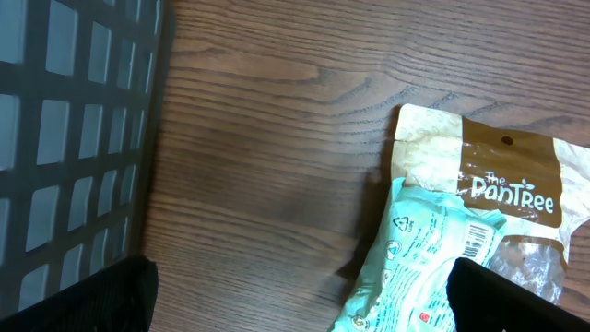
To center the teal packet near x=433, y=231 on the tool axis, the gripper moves 8 centimeters to the right and 4 centimeters down.
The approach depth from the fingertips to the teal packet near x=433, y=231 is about 7 centimeters.
